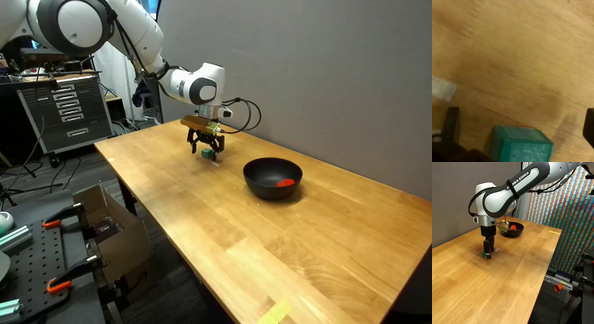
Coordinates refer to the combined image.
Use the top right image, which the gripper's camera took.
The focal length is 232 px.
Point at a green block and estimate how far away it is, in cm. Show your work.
Pixel: (525, 147)
Endpoints: (490, 146), (552, 152)
Apparent size = √((552 − 490)² + (152 − 146)²) = 62 px
Physical size ≈ 4.3 cm
Distance from the camera = focal length × physical size ÷ apparent size = 232 × 4.3 ÷ 62 = 16.1 cm
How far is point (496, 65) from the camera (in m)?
0.157
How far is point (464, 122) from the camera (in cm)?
16.4
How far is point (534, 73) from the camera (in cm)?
16.3
